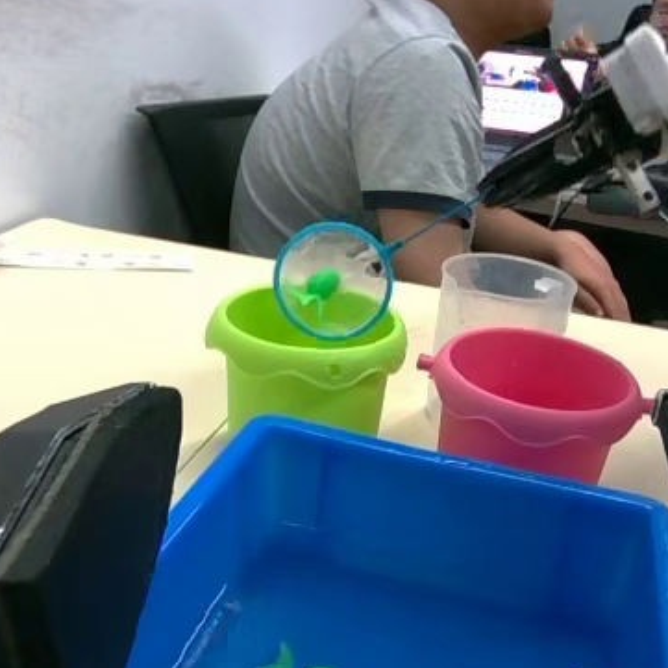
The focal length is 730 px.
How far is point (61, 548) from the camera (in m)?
0.061
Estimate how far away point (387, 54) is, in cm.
86.0
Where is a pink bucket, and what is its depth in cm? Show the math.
Position in the image: (519, 422)
Opposite edges: (432, 378), (636, 423)
Span in the image = √((636 - 432)² + (423 - 378)²) = 209 px
Real span ≈ 11.4 cm
Distance = focal length · real span / span in the image = 730 · 11.4 / 209 = 39.8 cm
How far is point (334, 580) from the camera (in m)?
0.352
